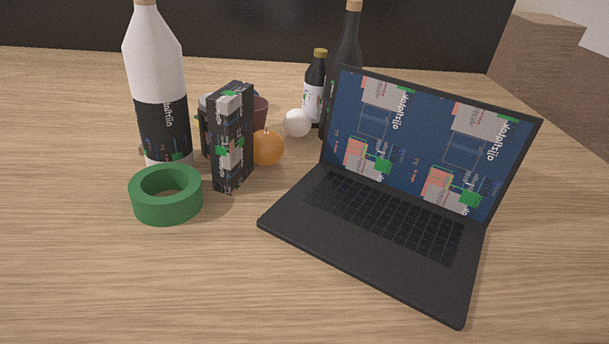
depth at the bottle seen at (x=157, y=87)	0.548m
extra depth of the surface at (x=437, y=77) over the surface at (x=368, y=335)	0.822m
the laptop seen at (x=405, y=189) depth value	0.651m
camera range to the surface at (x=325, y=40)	1.210m
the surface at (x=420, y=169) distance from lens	0.622m
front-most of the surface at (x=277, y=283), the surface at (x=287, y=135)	the surface at (x=277, y=283)
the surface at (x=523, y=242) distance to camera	0.600m
